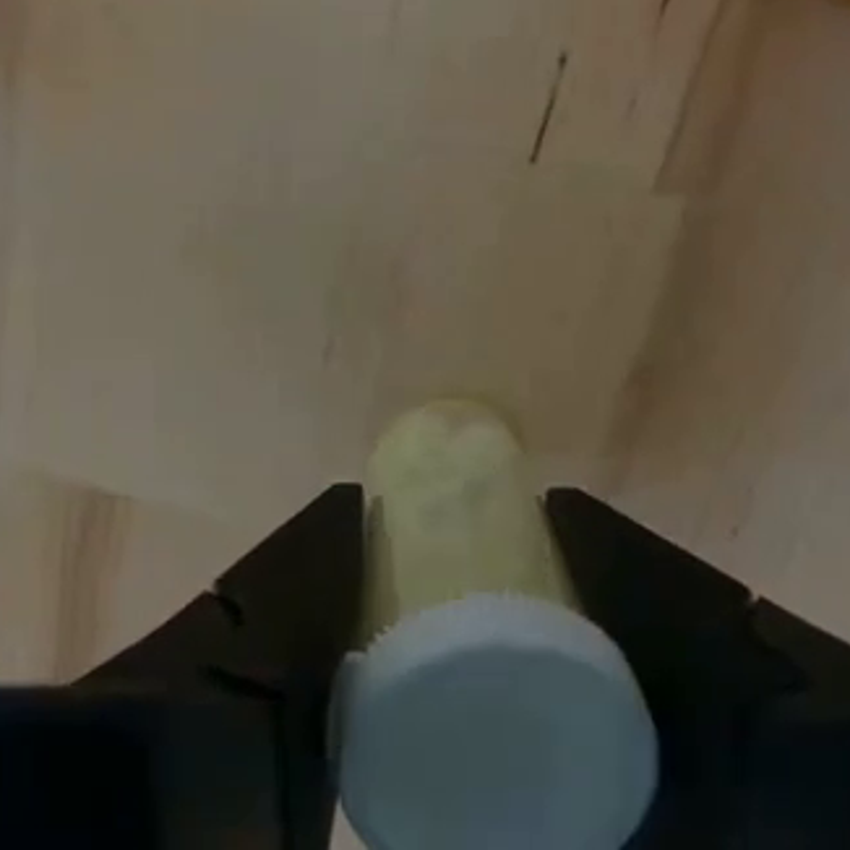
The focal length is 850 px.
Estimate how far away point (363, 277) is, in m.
0.12
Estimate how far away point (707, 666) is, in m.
0.06
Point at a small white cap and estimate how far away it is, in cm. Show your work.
Position in the image: (496, 747)
Opposite edges: (340, 722), (650, 722)
Span in the image = 650 - 340 = 310 px
True span ≈ 2.5 cm
Distance from the camera = focal length × true span / span in the image = 850 × 2.5 / 310 = 6.9 cm
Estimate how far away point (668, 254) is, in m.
0.12
